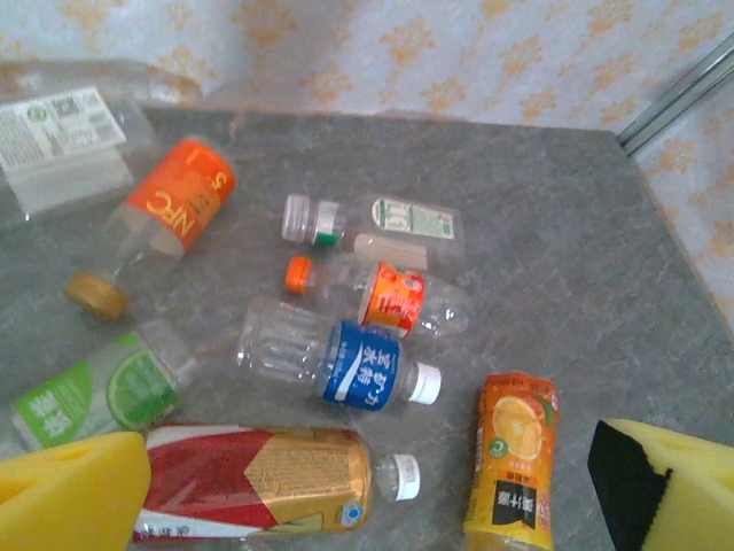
Find a blue-labelled bottle and give the pixel.
<358, 370>
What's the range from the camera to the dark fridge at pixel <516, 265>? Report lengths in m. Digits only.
not in frame
Who's farther from the camera here, the spot at <171, 238> or the red-labelled bottle at pixel <258, 483>?
spot at <171, 238>
How far apart, point to point, are the spot at <466, 125> and the spot at <451, 77>? Report lengths in m. Digits only.
0.081
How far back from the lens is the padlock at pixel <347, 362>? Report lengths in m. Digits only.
no padlock visible
